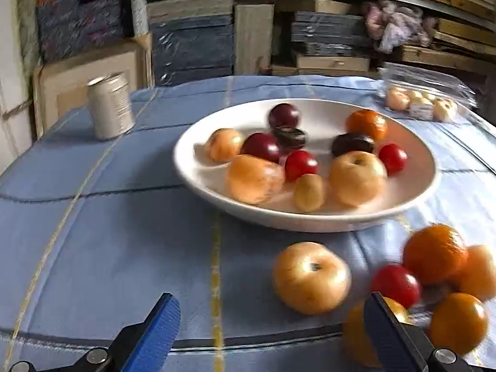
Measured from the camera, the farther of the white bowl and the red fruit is the white bowl.
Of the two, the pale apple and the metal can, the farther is the metal can.
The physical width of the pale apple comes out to 0.046 metres.
